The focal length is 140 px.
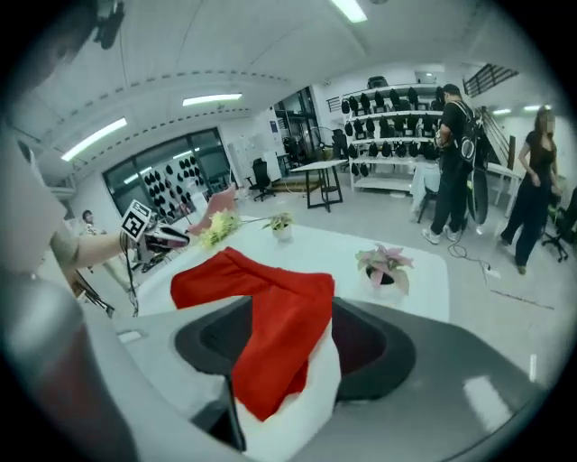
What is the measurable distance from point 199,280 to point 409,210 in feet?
8.040

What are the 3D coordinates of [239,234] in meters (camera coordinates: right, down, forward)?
(-0.190, 0.012, 0.513)

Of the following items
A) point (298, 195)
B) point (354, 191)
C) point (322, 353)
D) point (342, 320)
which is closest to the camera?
point (342, 320)

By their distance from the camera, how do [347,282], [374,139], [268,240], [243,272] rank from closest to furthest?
1. [347,282]
2. [243,272]
3. [268,240]
4. [374,139]

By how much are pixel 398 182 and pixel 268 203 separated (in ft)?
9.366

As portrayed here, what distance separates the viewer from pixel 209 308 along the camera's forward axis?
64 mm

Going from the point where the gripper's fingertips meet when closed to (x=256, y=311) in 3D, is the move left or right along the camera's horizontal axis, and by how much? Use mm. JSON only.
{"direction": "left", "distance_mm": 45}

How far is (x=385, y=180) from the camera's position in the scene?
2.257m

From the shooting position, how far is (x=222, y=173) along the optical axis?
150.40 inches

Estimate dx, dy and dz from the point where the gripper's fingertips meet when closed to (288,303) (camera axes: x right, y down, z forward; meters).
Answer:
(0.007, 0.063, 0.097)

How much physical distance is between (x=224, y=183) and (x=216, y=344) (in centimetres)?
460.7

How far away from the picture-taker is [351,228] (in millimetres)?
1680

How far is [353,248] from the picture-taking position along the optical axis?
301mm

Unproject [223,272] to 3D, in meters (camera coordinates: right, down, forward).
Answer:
(-0.157, 0.101, 0.304)

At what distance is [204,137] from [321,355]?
495.4cm

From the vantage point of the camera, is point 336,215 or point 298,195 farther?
point 298,195

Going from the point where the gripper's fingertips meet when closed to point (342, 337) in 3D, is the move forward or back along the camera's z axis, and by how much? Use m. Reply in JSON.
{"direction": "back", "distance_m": 0.034}

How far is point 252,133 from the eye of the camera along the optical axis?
3.859 meters

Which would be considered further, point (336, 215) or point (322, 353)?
point (336, 215)

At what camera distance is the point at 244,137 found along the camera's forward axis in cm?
354.7

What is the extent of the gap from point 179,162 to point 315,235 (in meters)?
4.489

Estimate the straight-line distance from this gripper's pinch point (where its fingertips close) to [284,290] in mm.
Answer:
135

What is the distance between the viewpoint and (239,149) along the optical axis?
138.21 inches

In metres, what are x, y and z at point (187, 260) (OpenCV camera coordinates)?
(-0.388, 0.113, 0.453)

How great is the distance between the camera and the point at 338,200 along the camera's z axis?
2367mm

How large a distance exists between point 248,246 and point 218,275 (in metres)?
0.145

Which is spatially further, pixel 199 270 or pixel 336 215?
pixel 336 215
